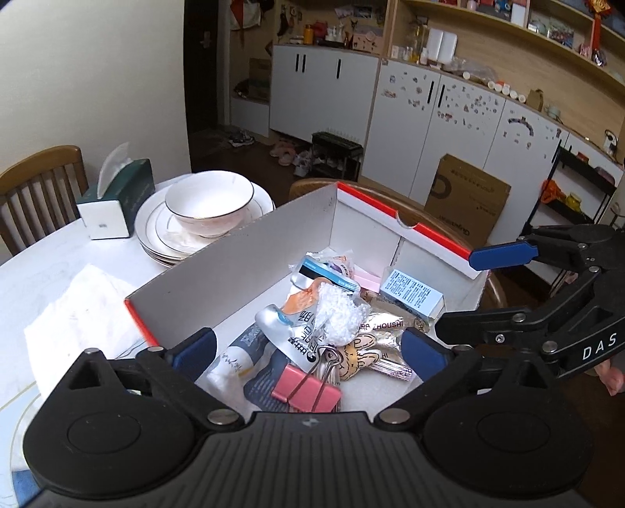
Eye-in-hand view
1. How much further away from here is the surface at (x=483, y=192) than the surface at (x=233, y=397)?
3.9 ft
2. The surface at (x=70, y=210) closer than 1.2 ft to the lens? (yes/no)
no
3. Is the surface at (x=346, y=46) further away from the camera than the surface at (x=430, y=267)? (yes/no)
yes
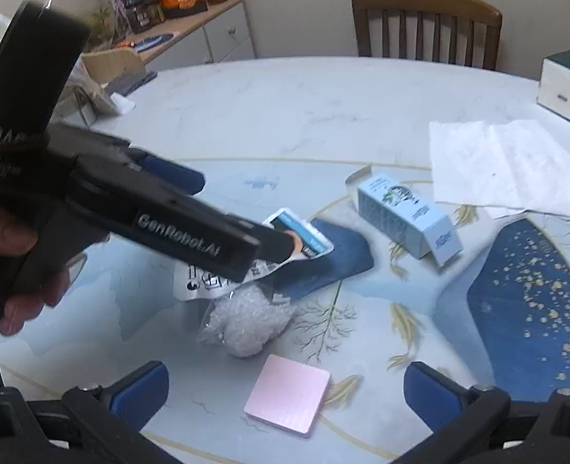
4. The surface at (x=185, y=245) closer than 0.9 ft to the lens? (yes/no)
yes
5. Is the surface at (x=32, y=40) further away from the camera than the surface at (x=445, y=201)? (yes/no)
no
